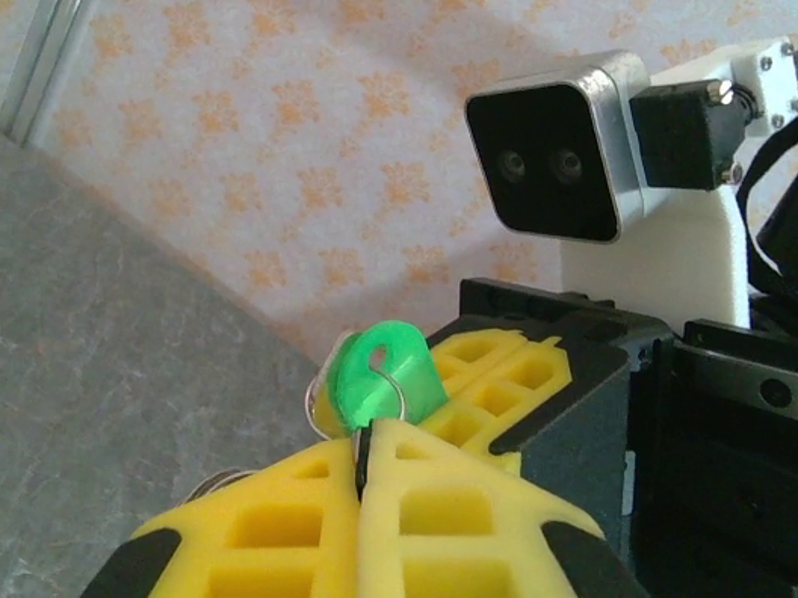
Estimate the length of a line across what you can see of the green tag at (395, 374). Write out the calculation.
Actual size: about 2.2 cm
Edge pixels: (331, 399), (431, 360)
Size in pixels = sqrt((431 - 331)^2 + (399 - 360)^2) = 107 px
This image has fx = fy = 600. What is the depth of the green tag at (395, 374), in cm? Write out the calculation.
Depth = focal length * actual size / size in pixels = 600 * 2.2 / 107 = 12.3 cm
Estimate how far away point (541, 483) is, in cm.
11.1
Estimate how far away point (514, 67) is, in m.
0.573
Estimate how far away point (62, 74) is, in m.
0.698
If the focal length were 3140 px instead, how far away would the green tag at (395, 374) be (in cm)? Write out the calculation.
Depth = focal length * actual size / size in pixels = 3140 * 2.2 / 107 = 64.6 cm
